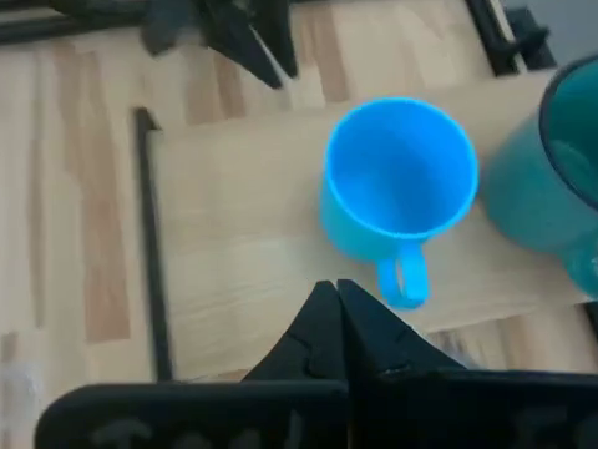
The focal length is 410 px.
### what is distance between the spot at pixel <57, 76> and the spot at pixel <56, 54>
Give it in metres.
Straight line: 0.036 metres.

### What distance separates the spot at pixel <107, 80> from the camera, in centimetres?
Maybe 51.5 centimetres.

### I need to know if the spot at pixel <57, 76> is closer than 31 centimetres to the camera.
no

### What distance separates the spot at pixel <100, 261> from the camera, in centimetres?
I'd say 44.5 centimetres.

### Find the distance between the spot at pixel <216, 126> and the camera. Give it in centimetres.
It's about 33.4 centimetres away.

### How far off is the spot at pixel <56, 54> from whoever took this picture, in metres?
Roughly 0.524 metres.

